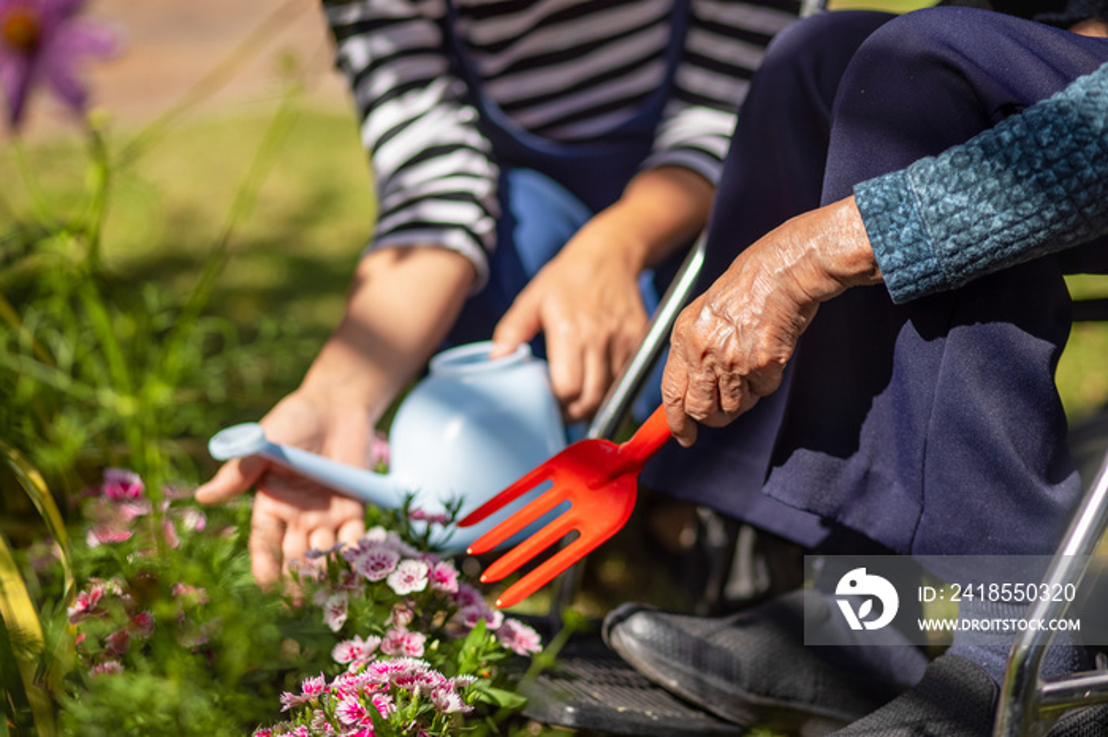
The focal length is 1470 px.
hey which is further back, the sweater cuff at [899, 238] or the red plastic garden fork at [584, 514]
red plastic garden fork

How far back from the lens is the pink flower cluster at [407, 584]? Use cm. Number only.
95.7

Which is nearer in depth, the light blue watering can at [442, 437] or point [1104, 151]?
point [1104, 151]

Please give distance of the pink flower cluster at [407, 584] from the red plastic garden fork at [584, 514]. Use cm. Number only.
13.1

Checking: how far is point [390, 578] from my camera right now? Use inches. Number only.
37.8

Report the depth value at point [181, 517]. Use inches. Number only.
42.5

